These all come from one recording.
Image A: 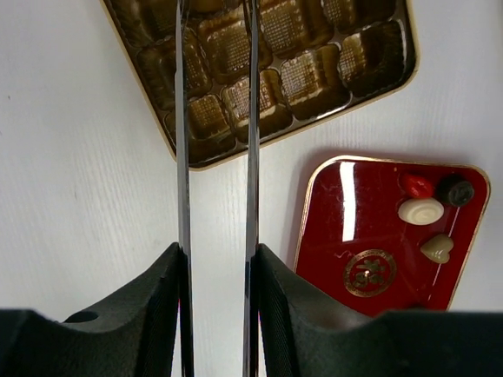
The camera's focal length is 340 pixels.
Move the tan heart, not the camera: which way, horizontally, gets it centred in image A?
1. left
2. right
1. left

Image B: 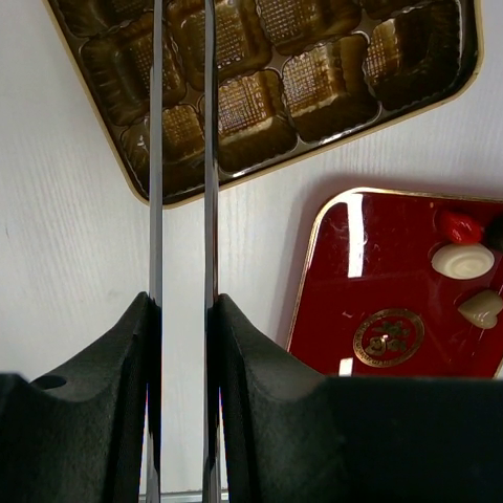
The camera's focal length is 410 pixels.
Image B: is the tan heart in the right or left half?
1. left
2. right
2. right

